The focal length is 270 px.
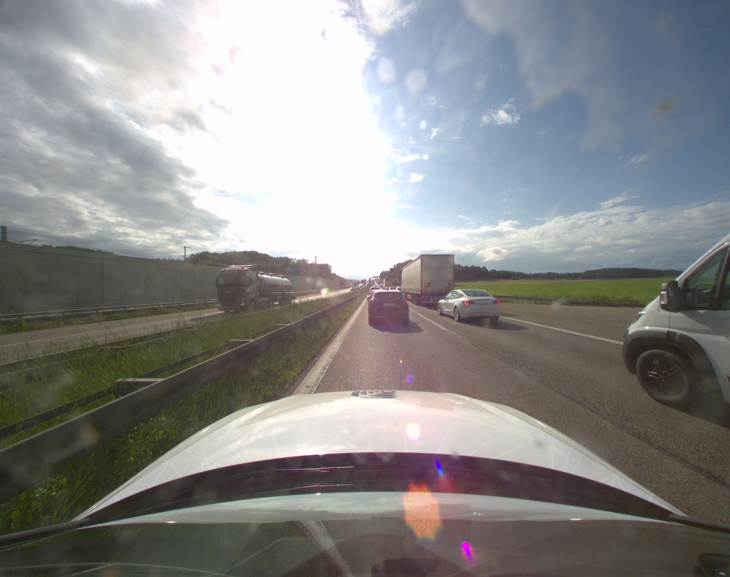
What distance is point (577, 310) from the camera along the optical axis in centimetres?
1687

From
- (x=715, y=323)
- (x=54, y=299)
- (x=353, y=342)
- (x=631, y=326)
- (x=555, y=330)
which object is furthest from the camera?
(x=54, y=299)

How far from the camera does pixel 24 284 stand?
64.0 feet

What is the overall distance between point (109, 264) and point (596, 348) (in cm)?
3580

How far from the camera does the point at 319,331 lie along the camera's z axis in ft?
27.0

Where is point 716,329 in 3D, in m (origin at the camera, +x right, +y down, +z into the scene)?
(3.73, 0.45, 2.95)

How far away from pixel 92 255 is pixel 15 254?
5.27m

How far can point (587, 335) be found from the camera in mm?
8319

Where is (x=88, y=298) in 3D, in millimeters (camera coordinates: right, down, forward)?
(-24492, 981, 23744)

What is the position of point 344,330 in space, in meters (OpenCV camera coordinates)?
(-0.94, 1.57, 10.06)

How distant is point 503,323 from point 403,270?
75.2 ft

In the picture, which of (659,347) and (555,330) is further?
(555,330)

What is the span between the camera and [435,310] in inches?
709

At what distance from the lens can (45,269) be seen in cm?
2074

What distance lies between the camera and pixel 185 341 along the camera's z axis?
417cm

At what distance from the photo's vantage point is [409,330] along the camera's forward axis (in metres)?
9.76

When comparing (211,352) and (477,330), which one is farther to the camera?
(477,330)

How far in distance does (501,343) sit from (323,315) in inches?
248

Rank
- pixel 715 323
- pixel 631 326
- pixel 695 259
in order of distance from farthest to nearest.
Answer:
1. pixel 631 326
2. pixel 695 259
3. pixel 715 323

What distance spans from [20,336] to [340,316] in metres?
14.8

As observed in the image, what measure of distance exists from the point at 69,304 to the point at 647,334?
33.8 metres

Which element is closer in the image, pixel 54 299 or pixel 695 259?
pixel 695 259

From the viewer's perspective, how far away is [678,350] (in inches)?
131
